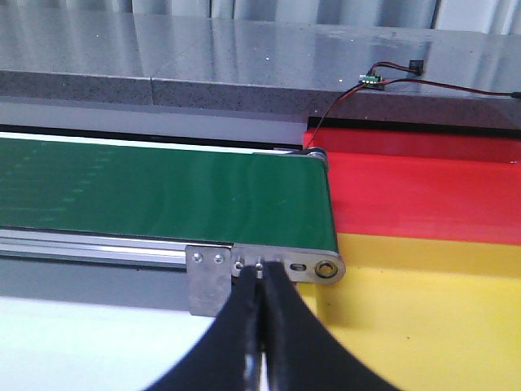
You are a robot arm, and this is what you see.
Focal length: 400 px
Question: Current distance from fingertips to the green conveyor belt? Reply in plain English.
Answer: roughly 23.1 cm

